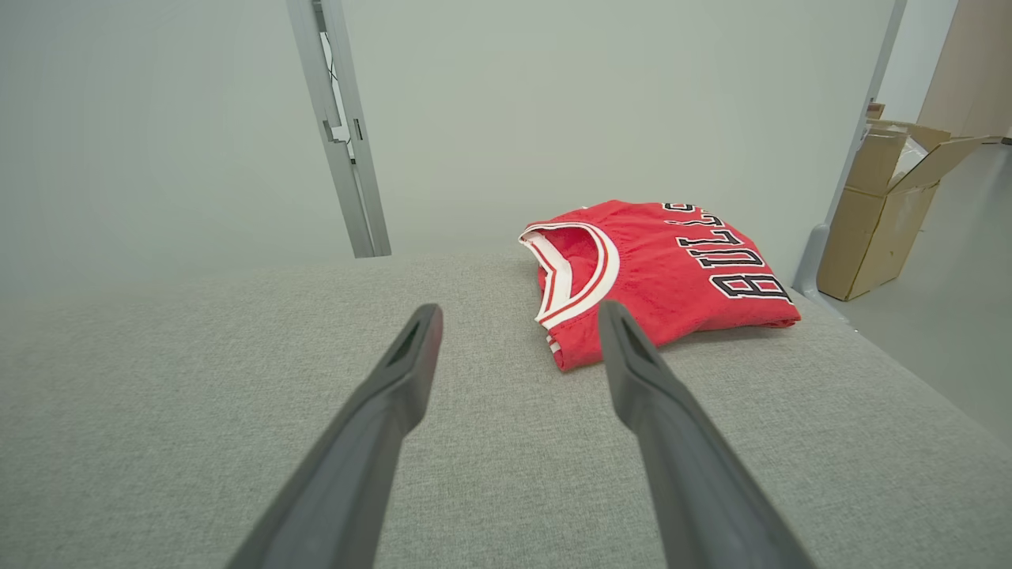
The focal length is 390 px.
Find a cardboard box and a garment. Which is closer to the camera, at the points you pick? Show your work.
Cardboard box: pixel (883, 208), depth: about 88.2 cm
Garment: pixel (651, 255), depth: about 33.1 cm
Comparison: 33.1 < 88.2
Answer: garment
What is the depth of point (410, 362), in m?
0.088
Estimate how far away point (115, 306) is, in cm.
40.4
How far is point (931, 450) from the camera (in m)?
0.221
